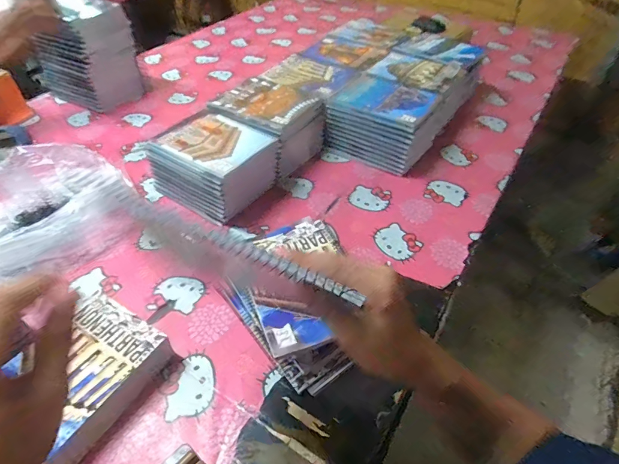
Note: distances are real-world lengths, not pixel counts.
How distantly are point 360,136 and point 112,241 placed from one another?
0.533m

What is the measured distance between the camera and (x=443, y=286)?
607 millimetres

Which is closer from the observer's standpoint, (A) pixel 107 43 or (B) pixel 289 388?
(B) pixel 289 388

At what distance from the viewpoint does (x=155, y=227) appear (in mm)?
704

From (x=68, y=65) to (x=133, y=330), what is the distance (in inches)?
33.22

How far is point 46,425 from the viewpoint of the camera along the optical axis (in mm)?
215

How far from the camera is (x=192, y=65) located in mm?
1266

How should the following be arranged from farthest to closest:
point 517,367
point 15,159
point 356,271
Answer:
point 517,367 → point 15,159 → point 356,271

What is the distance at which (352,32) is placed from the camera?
42.76 inches

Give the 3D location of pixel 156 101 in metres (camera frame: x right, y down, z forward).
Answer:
(-0.438, -0.374, 1.082)

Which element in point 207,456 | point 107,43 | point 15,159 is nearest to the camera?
point 207,456

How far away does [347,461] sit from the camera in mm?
452

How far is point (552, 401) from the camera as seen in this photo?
1.441 meters

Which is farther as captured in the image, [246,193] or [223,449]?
[246,193]

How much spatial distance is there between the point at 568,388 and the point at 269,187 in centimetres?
141.9

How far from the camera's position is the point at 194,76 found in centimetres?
119.1

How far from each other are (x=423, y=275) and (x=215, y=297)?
34.0 cm

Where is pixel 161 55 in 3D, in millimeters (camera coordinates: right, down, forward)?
(-514, -614, 1317)

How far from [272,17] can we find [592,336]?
1.809m

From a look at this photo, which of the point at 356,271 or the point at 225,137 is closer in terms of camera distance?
the point at 356,271

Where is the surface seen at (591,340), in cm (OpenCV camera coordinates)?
(109.0, 41.8, 146.3)

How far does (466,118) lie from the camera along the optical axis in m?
0.928

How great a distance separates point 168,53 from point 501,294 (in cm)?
163.7
